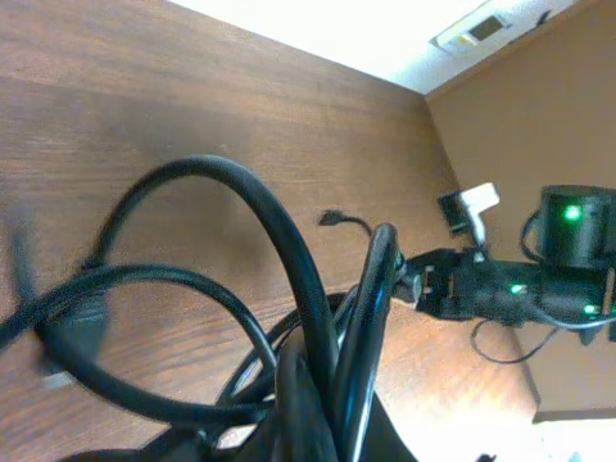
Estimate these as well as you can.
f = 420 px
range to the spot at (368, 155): 74 centimetres
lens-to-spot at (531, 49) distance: 89 centimetres
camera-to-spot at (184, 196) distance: 44 centimetres
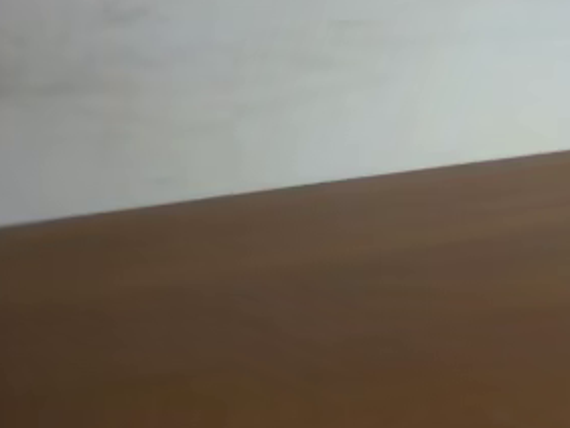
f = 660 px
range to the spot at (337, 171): 64 centimetres
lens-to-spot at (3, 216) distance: 62 centimetres
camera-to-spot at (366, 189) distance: 62 centimetres
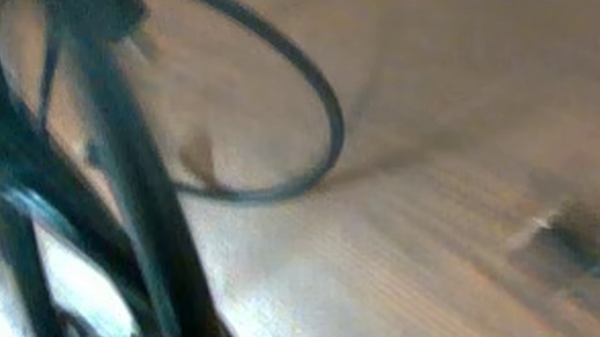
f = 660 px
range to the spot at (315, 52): 31 centimetres
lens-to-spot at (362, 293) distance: 28 centimetres
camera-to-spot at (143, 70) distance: 37 centimetres
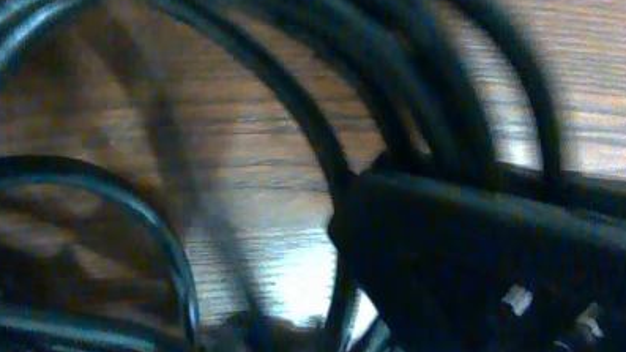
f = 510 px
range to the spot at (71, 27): 11 centimetres
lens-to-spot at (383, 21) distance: 12 centimetres
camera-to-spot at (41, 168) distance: 11 centimetres
